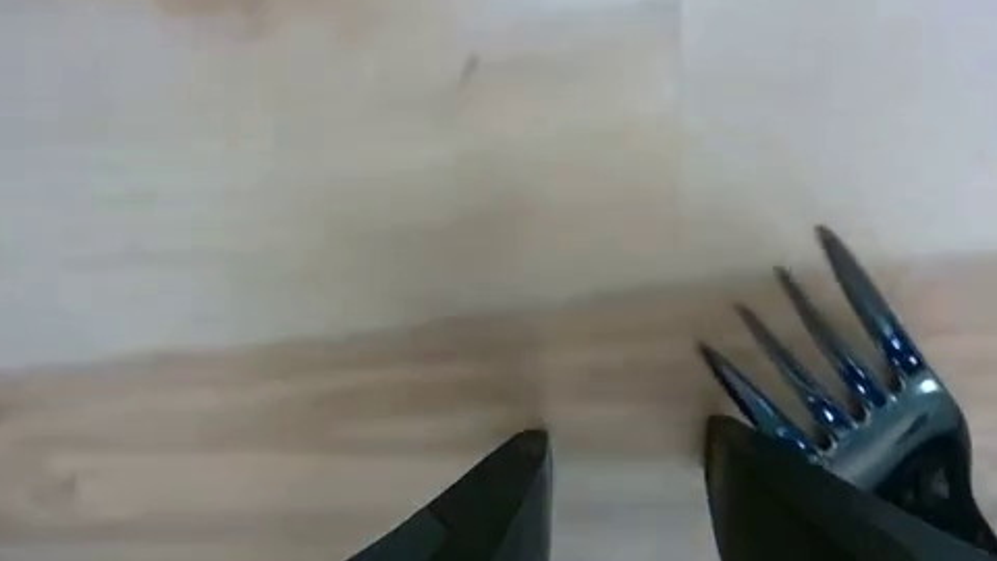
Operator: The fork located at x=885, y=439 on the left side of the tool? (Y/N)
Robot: N
